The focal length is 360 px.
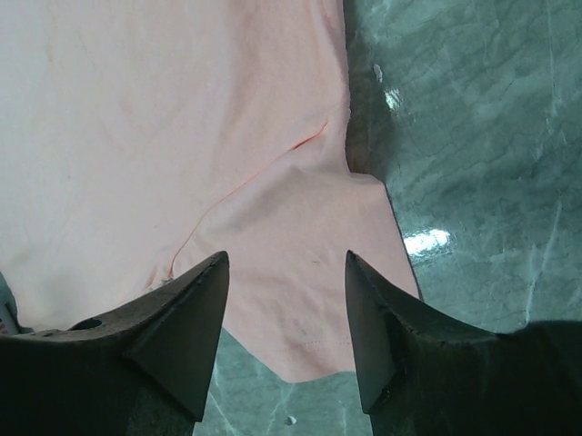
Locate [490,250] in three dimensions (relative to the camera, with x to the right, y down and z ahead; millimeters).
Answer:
(93, 16, 172)

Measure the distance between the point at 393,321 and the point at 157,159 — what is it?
0.812ft

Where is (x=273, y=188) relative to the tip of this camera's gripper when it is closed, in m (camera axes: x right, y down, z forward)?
(-0.009, -0.035, 0.057)

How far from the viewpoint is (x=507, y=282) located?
0.172 meters

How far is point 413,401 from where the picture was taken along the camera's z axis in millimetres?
62

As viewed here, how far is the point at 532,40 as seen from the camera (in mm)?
141

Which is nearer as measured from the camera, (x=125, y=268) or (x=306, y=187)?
(x=306, y=187)

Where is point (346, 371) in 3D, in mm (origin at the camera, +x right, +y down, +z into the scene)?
(32, 104, 238)

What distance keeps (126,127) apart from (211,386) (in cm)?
24.4

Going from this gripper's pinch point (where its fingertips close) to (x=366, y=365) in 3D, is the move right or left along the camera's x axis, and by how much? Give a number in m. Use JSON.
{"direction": "right", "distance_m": 0.024}

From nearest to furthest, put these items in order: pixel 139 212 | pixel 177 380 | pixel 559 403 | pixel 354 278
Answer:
pixel 559 403 < pixel 177 380 < pixel 354 278 < pixel 139 212

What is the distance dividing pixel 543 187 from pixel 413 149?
0.058 meters

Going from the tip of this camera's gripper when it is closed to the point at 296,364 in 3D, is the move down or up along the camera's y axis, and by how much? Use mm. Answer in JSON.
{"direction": "down", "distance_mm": 82}

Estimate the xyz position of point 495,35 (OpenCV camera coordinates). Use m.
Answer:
(0.081, -0.075, 0.146)

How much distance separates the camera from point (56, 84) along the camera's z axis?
0.321 meters

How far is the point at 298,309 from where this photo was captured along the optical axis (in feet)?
0.788

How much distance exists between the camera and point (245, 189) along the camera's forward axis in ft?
0.735

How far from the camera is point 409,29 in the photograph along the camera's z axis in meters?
0.162

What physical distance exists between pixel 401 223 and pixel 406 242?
0.036ft

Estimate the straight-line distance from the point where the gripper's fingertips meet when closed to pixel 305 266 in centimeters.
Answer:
8.4

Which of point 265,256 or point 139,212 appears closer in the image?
point 265,256

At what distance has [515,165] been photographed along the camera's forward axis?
15.6cm

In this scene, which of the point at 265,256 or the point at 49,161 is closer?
the point at 265,256

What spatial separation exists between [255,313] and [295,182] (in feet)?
0.365

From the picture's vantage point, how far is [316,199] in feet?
0.692

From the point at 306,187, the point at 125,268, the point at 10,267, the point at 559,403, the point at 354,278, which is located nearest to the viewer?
the point at 559,403

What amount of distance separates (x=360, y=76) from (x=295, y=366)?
18.6cm
